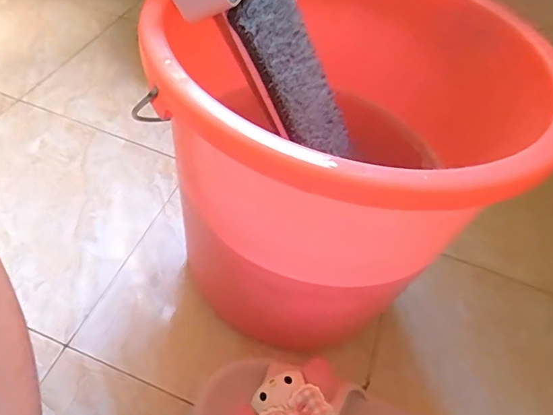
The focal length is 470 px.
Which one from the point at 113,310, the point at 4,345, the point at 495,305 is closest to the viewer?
the point at 4,345

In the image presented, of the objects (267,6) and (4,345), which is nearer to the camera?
(4,345)

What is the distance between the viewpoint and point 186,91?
0.282 m

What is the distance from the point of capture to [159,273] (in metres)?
0.537

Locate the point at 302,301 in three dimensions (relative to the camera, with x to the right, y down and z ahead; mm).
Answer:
(21, 79, 398)

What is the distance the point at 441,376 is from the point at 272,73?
0.354 m

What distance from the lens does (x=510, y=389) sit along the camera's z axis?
507 millimetres

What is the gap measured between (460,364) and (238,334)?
0.236 m

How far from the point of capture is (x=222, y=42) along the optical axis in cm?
39.2

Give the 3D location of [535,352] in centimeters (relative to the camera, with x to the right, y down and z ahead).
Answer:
(28.5, 16.0, 54.5)

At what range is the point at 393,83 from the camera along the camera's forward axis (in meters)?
0.526

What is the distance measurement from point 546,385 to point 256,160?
17.60 inches

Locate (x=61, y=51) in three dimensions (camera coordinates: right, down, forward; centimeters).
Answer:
(-38.3, -27.8, 79.8)

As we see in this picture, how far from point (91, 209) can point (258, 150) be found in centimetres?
40.0

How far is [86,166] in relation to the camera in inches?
24.58

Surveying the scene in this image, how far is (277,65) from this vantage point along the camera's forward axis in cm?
36.4

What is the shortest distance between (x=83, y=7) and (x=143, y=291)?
0.651 meters

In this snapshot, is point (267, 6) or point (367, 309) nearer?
point (267, 6)

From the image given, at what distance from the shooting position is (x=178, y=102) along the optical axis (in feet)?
0.922

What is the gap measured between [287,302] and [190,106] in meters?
0.206

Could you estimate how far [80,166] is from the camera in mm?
622

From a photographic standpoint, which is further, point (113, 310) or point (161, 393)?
point (113, 310)

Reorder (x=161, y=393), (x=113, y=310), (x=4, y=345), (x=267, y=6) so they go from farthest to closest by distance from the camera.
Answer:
(x=113, y=310) → (x=161, y=393) → (x=267, y=6) → (x=4, y=345)
